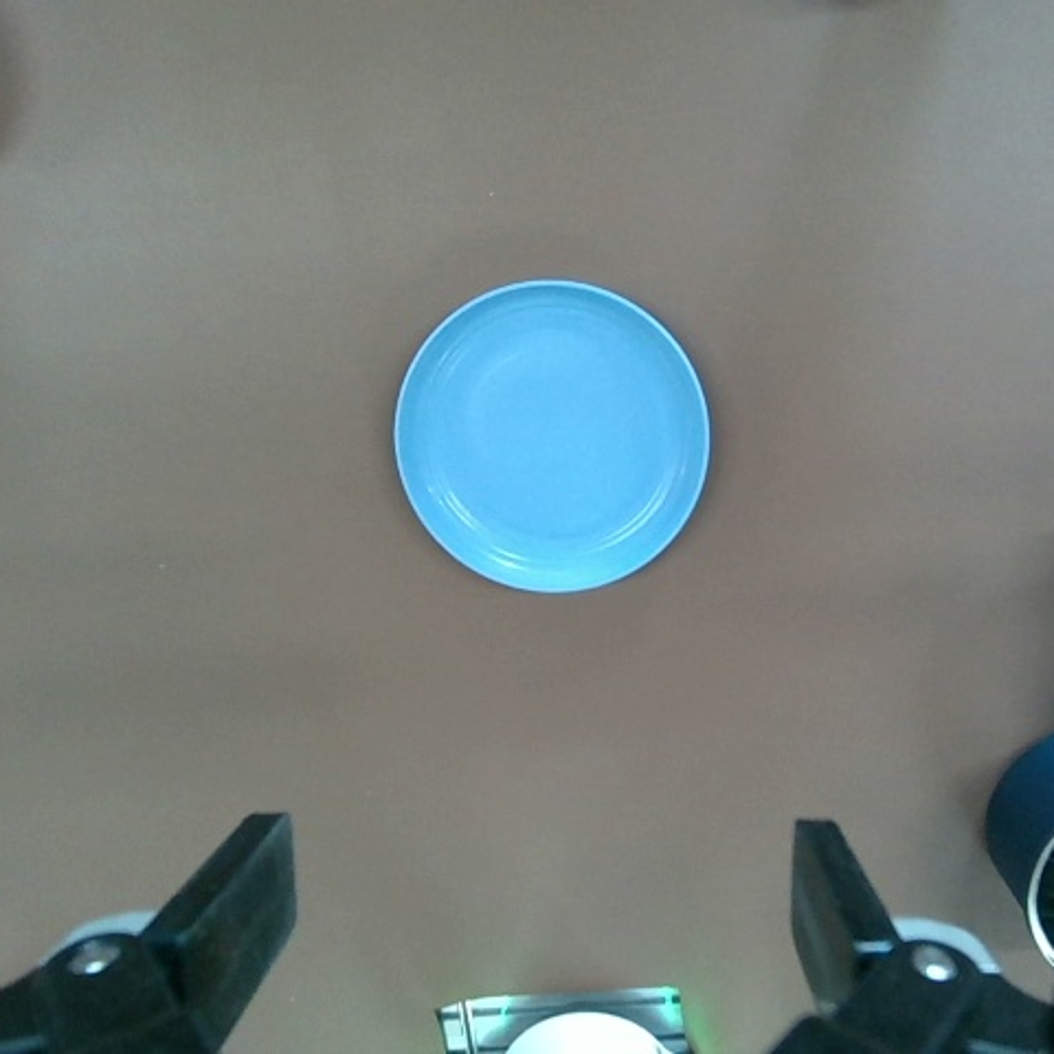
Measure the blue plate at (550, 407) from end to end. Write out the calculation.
Actual size ≈ 20.0 cm
Endpoints: (396, 436), (708, 436)
Apparent size = 708 − 396 = 312 px
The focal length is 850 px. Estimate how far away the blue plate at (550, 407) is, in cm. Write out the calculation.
Depth = focal length × actual size ÷ apparent size = 850 × 20.0 ÷ 312 = 54.5 cm
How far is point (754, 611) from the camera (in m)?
0.593
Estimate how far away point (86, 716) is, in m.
0.614
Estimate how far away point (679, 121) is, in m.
0.509
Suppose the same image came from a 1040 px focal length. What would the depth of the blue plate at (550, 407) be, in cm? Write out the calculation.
Depth = focal length × actual size ÷ apparent size = 1040 × 20.0 ÷ 312 = 66.7 cm
